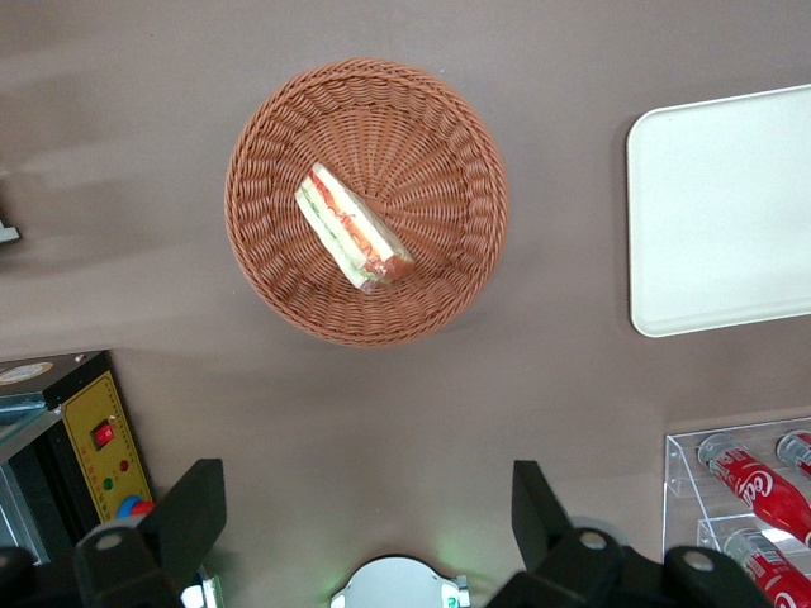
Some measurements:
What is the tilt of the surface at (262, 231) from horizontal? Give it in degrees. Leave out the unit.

58

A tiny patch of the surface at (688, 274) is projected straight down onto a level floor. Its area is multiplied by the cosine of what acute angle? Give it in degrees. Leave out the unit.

0

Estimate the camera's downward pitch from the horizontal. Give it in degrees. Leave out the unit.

74

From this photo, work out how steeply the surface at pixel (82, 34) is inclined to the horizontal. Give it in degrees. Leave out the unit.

0

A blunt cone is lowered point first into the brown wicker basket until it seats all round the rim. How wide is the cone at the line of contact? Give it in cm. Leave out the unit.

27.3

